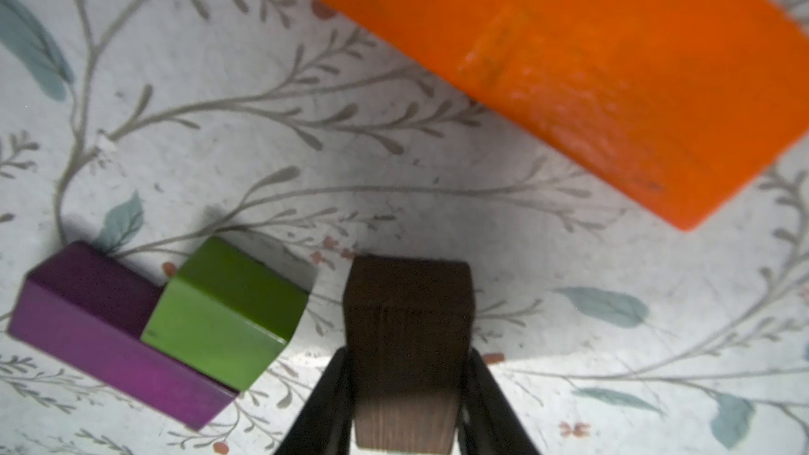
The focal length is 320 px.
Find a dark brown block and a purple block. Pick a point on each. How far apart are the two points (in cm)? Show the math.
Dark brown block: at (425, 356), depth: about 7.6 cm
Purple block: at (87, 303), depth: about 8.0 cm
Difference across the image: about 8.7 cm
Depth difference = 8.0 - 7.6 = 0.4 cm
Total distance = sqrt(difference across the image^2 + depth difference^2) = sqrt(8.7^2 + 0.4^2) = 8.7 cm
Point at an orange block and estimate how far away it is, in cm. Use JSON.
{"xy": [626, 70], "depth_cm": 4.5}
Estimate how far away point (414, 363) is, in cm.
7.7
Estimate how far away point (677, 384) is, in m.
0.095
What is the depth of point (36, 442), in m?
0.148
